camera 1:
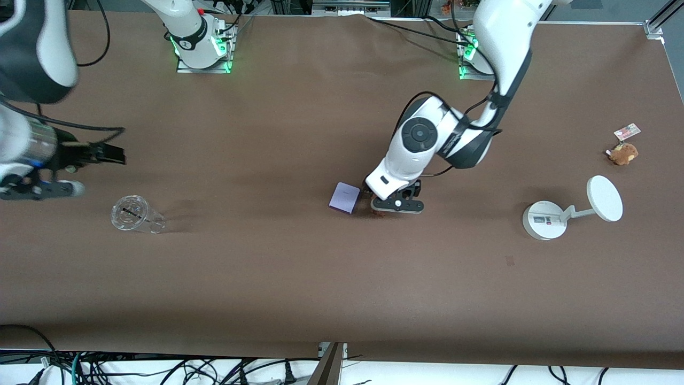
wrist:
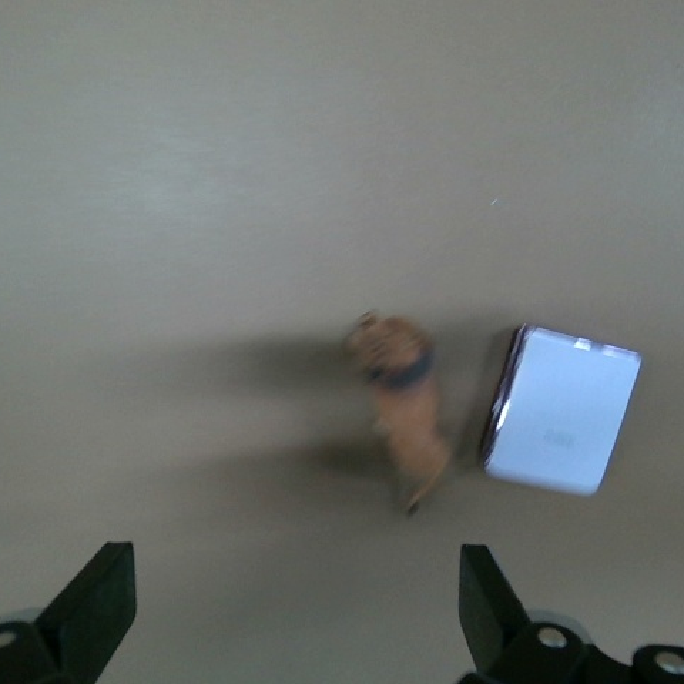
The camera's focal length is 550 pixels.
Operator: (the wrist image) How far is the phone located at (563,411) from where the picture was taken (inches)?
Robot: Around 12.3 inches
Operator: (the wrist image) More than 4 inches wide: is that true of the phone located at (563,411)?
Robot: No
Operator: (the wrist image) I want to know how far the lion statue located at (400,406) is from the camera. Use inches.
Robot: Around 11.0 inches
